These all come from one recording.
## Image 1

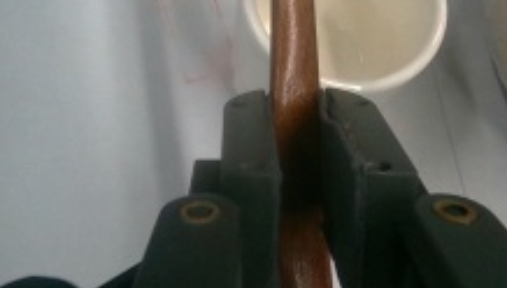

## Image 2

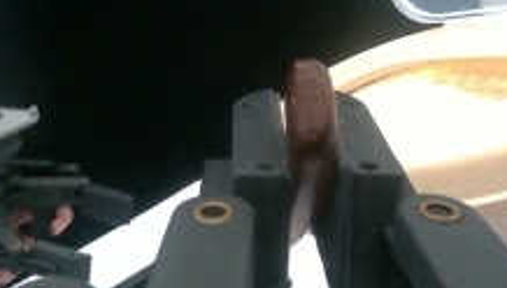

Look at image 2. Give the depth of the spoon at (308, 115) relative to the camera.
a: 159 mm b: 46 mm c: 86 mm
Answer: c
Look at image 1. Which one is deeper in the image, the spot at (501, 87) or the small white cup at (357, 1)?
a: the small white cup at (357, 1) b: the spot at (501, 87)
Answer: b
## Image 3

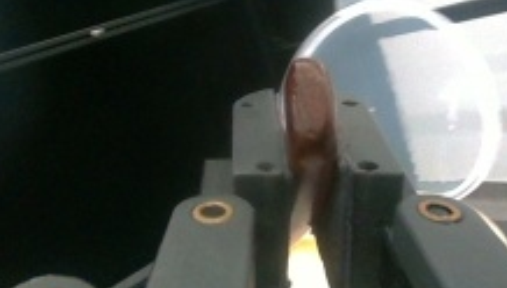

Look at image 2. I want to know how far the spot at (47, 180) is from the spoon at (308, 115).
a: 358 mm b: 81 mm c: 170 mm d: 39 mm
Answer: a
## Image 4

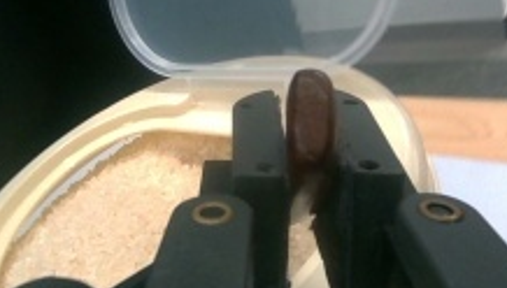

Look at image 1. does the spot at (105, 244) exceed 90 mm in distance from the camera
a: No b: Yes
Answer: b
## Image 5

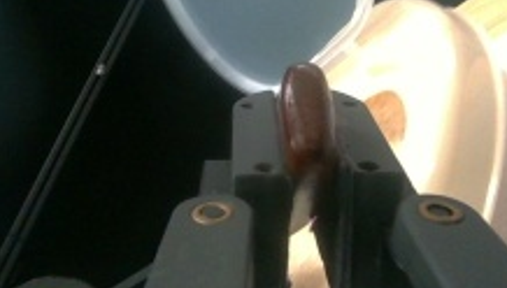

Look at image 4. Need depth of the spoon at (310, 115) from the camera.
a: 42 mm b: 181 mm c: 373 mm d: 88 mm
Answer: d
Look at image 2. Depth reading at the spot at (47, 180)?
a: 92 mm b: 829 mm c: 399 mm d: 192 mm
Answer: c
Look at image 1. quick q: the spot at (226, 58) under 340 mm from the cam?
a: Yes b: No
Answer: a
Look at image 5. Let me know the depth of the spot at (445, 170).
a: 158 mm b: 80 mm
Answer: a
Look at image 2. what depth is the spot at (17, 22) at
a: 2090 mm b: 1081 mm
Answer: b
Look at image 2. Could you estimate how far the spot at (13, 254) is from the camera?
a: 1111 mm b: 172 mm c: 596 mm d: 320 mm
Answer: d
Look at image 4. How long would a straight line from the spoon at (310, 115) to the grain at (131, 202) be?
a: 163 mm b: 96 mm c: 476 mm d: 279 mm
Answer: a
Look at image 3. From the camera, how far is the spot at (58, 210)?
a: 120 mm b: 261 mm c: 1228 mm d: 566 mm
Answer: c
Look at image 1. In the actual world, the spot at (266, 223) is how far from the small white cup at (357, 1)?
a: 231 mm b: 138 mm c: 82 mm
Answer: b
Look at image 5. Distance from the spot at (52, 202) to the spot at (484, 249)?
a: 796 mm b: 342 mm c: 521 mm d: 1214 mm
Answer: d
